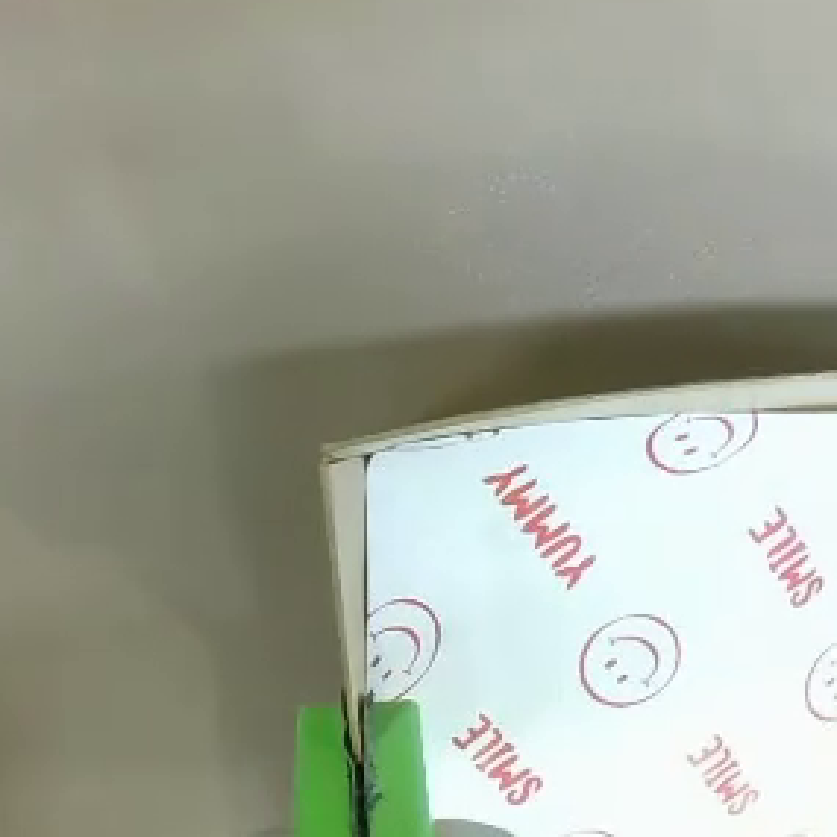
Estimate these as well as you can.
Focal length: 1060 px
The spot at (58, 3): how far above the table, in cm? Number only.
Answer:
0.0
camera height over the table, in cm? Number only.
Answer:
15.7
